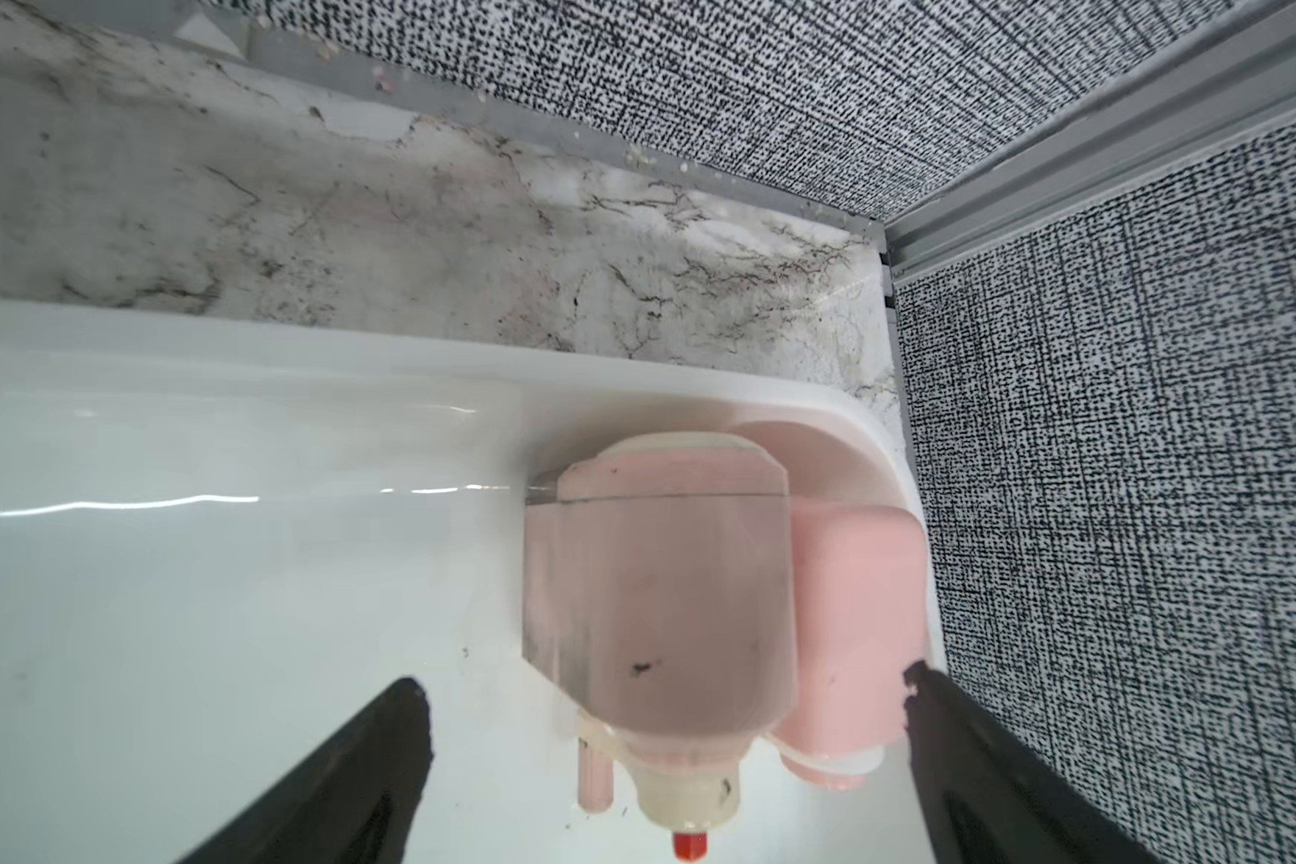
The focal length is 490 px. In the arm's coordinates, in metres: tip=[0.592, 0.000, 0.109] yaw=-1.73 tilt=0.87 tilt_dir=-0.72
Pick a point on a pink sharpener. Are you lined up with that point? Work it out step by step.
Pink sharpener: pixel (661, 595)
Where the gripper would land if lowered straight down: (658, 704)
Offset right in the picture ≈ -0.001 m
Offset up in the picture ≈ 0.020 m
Picture right, in the arm's axes = (cos(yaw), sin(yaw)) = (cos(-1.73), sin(-1.73)) = (-0.159, -0.987)
Picture up, in the arm's axes = (-sin(yaw), cos(yaw)) = (0.987, -0.159)
Move = offset right × picture right + offset up × picture up = -0.001 × (-0.159, -0.987) + 0.020 × (0.987, -0.159) = (0.020, -0.002) m
New position = tip + move = (0.592, 0.000) + (0.020, -0.002) = (0.612, -0.002) m
Length of the move = √(0.020² + (-0.002)²) = 0.02010 m
Lined up (within 0.02 m)? 0.02010 ≥ 0.02, so no
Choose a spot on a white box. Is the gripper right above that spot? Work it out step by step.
White box: pixel (210, 344)
Where the gripper would land if lowered straight down: (658, 704)
Offset right in the picture ≈ -0.080 m
Offset up in the picture ≈ 0.057 m
Picture right, in the arm's axes = (cos(yaw), sin(yaw)) = (cos(-1.73), sin(-1.73)) = (-0.159, -0.987)
Picture up, in the arm's axes = (-sin(yaw), cos(yaw)) = (0.987, -0.159)
Move = offset right × picture right + offset up × picture up = -0.080 × (-0.159, -0.987) + 0.057 × (0.987, -0.159) = (0.069, 0.070) m
New position = tip + move = (0.592, 0.000) + (0.069, 0.070) = (0.661, 0.070) m
Length of the move = √(0.069² + 0.070²) = 0.098 m
Lined up (within 0.02 m)? 0.098 ≥ 0.02, so no
